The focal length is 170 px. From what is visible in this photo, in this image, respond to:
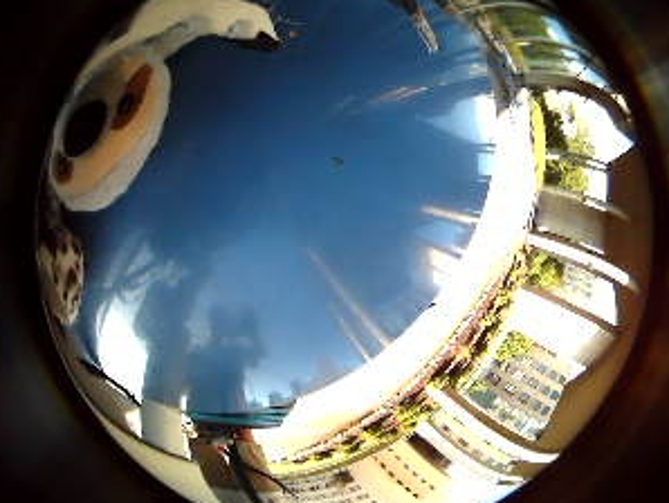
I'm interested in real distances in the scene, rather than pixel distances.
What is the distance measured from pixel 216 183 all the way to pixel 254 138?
0.035 metres

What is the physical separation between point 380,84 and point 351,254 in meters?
0.146

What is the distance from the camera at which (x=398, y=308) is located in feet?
0.683

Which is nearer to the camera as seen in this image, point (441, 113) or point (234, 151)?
point (234, 151)

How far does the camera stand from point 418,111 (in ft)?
0.373

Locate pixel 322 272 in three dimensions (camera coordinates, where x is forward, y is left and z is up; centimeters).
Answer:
(13.5, 1.0, -1.7)

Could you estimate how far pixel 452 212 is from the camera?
19.1cm

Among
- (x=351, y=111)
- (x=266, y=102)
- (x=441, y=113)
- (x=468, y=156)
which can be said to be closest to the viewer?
(x=266, y=102)

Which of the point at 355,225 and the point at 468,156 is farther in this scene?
the point at 468,156

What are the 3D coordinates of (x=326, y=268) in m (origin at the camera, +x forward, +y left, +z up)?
(0.136, 0.006, -0.014)

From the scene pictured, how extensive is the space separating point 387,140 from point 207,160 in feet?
0.426

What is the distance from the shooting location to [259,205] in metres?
0.097

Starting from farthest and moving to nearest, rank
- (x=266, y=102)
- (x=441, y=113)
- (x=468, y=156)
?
(x=468, y=156) → (x=441, y=113) → (x=266, y=102)

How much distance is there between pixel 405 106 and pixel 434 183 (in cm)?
8.6

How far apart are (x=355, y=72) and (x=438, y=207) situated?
0.164 m

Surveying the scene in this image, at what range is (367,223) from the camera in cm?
13.6

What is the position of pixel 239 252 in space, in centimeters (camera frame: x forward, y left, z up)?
(10.2, 6.2, -0.2)

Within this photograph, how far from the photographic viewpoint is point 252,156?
0.274 ft

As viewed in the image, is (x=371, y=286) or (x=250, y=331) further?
(x=371, y=286)

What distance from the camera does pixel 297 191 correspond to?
4.07 inches

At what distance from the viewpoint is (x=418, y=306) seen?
23.4 centimetres

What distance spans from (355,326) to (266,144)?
18.8 cm

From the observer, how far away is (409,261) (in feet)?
0.595
